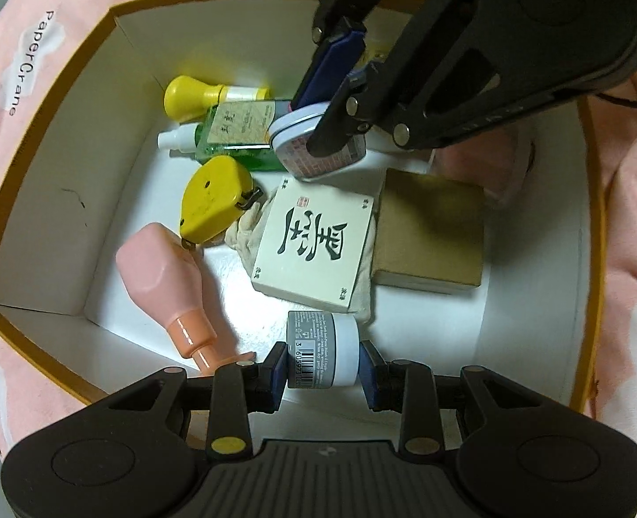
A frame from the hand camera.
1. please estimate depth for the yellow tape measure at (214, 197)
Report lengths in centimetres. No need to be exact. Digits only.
18
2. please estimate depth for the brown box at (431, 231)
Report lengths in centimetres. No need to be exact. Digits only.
16
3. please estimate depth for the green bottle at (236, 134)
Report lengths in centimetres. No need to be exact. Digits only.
20
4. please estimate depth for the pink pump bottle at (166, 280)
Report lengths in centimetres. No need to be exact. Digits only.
17
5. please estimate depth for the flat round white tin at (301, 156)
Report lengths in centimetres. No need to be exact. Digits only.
15
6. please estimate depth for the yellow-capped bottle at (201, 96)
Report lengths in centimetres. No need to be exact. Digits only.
21
